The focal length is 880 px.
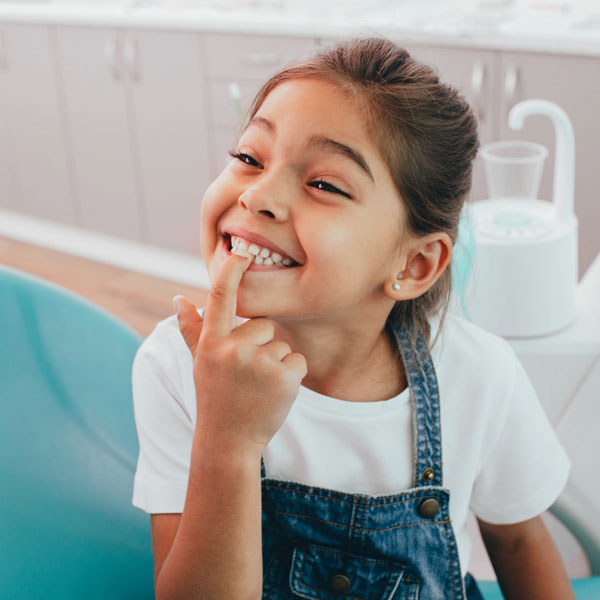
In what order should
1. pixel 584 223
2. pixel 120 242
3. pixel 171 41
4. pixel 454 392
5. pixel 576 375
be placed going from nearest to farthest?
pixel 454 392 < pixel 576 375 < pixel 584 223 < pixel 171 41 < pixel 120 242

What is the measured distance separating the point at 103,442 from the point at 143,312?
2051mm

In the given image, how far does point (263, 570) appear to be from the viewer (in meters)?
0.99

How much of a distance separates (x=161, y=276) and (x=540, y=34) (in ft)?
5.63

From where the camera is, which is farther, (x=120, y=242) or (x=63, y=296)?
(x=120, y=242)

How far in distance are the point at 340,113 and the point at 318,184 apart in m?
0.07

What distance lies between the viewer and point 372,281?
907 millimetres

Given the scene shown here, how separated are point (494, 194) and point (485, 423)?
68 cm

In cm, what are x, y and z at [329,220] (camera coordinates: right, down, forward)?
(3, -8, 83)

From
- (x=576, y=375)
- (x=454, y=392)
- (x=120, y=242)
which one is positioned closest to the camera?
(x=454, y=392)

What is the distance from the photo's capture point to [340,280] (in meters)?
0.84

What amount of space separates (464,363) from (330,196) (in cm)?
29

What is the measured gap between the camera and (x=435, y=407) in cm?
99

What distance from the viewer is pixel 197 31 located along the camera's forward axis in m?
3.04

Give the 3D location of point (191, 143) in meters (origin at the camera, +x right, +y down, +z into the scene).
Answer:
(-0.40, -0.58, 3.25)

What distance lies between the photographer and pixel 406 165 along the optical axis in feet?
2.87

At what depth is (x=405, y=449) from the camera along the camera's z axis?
0.99 metres

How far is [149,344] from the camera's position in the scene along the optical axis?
3.22 feet

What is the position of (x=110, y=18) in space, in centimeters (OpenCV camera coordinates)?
(-70, -103, 322)

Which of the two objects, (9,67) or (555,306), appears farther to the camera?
(9,67)

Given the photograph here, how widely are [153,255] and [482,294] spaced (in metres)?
2.37

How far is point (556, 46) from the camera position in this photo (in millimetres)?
2379

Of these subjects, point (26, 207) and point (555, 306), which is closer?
point (555, 306)
